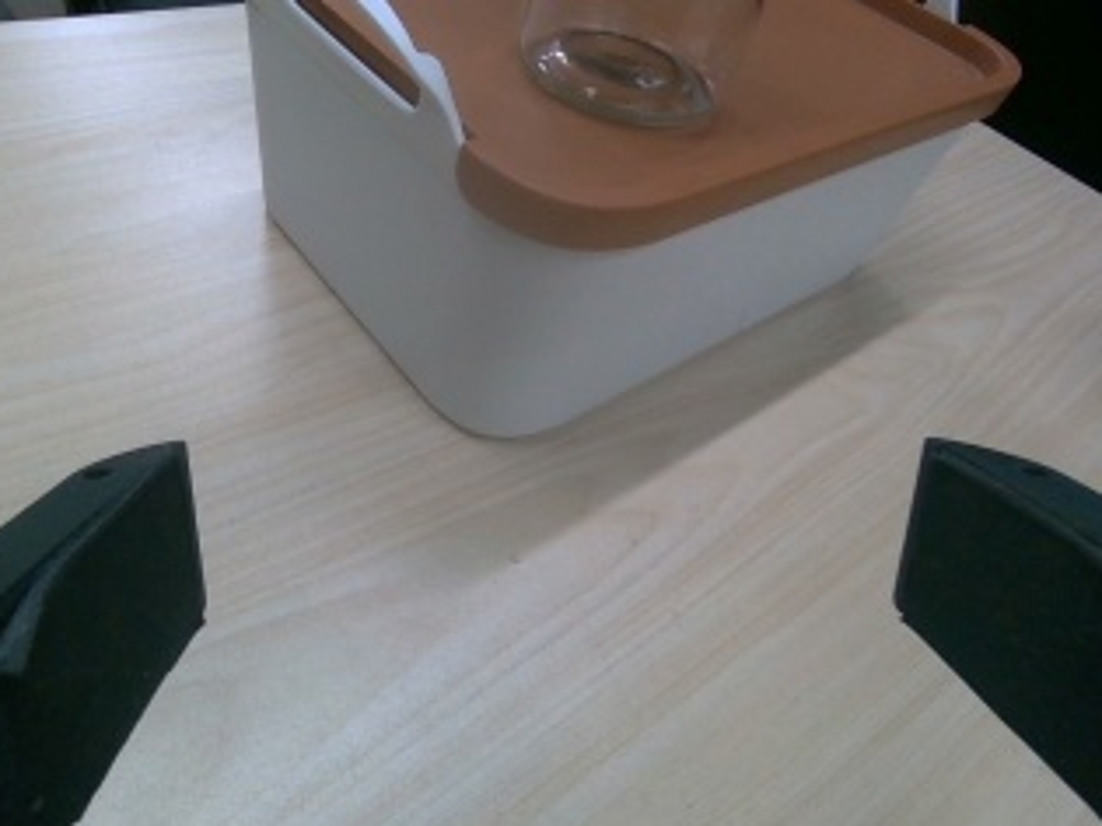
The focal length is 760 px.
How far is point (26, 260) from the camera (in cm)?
26.2
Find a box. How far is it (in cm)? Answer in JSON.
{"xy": [547, 246], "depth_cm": 18.0}
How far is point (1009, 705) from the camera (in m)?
0.077
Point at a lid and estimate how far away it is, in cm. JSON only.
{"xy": [865, 78], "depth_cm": 26.9}
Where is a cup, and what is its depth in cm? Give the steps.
Position in the image: (634, 61)
Endpoints: (526, 63), (736, 63)
Size in the image = 736 - 526 = 210 px
Physical size ≈ 6.1 cm
Distance from the camera = focal length × physical size / size in the image = 760 × 6.1 / 210 = 22.1 cm
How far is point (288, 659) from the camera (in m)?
0.191
